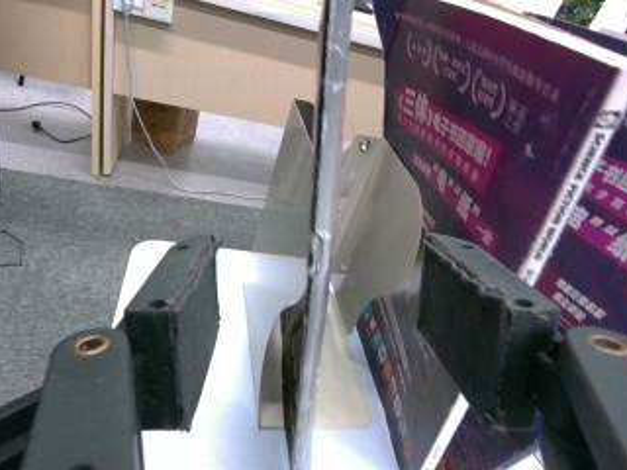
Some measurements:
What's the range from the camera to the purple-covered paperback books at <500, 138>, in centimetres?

17.1

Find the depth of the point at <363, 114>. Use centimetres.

150.2

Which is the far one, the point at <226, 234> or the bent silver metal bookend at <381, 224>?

point at <226, 234>

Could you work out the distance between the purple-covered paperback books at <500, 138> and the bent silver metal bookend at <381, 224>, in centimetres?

14.6

